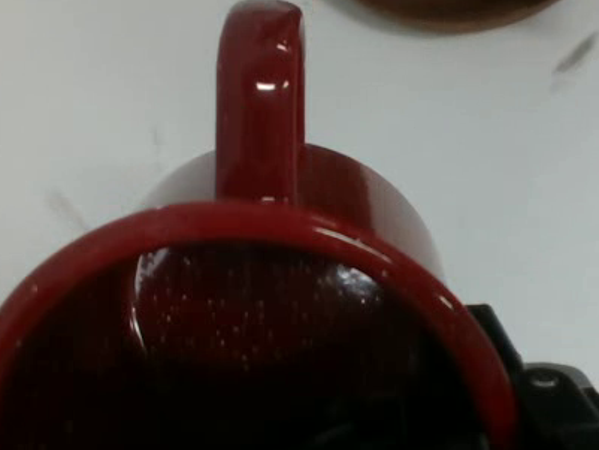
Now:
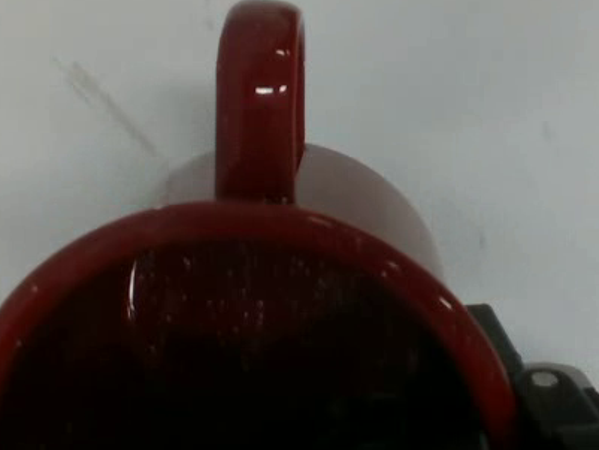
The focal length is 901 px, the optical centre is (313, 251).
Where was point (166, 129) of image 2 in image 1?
hidden
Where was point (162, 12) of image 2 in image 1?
[123, 157]
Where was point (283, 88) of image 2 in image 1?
moved
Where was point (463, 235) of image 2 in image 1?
hidden
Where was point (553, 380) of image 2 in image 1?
on the gripper
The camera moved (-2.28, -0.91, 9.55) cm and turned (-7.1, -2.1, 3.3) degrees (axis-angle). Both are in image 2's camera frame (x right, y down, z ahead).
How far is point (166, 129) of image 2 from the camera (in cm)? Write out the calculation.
In image 1: hidden, so can't triangulate
Depth: about 26.9 cm
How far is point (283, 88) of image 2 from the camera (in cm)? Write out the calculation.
In image 1: it moved, so can't triangulate
Depth: about 14.4 cm
